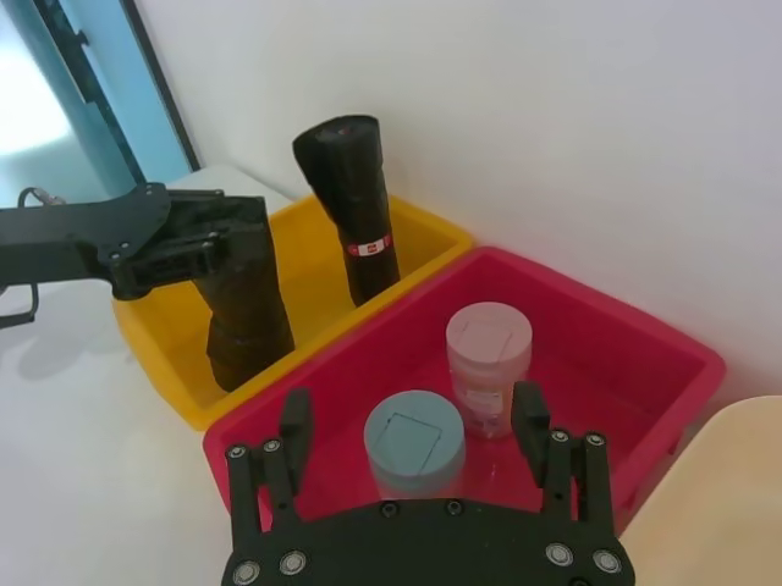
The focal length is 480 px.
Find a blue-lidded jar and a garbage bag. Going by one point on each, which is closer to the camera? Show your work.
Blue-lidded jar: pixel (414, 446), depth ~ 23.0 cm
Garbage bag: pixel (246, 307), depth ~ 30.4 cm
Comparison: 23.0 < 30.4
Closer to the camera: blue-lidded jar
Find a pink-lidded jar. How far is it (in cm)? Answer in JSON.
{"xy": [489, 348], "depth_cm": 27.3}
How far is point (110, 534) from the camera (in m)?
0.318
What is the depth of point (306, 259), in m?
0.486
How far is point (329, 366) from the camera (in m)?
0.305
